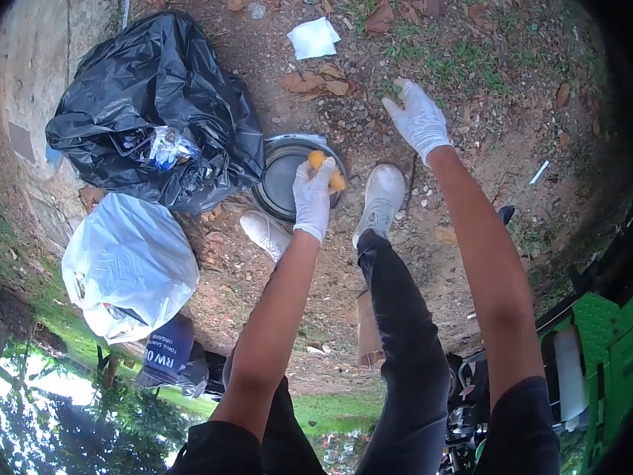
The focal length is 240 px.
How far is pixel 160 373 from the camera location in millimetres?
1198

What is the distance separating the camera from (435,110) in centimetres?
34.3

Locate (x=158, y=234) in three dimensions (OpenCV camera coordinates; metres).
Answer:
(-0.519, -0.012, 0.680)

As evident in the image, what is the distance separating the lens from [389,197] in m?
0.64

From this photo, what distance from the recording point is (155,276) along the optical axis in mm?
637

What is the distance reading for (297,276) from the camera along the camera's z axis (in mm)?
373

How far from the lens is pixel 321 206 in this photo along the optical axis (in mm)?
400

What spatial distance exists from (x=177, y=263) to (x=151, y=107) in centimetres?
52.1

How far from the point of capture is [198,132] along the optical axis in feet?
1.48

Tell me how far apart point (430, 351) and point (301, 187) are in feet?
1.18

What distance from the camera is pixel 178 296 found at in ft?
2.45

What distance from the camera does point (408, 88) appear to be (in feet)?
1.11

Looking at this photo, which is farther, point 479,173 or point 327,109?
point 479,173

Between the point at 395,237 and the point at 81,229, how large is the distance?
3.754 feet

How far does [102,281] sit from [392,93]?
92.9 cm

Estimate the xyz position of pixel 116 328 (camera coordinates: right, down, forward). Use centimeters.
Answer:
(-74.8, 34.3, 63.3)

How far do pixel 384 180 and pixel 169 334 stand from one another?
1.59m

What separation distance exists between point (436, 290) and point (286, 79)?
1009mm

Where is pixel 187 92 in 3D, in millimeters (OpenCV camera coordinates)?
(-240, -283, 356)
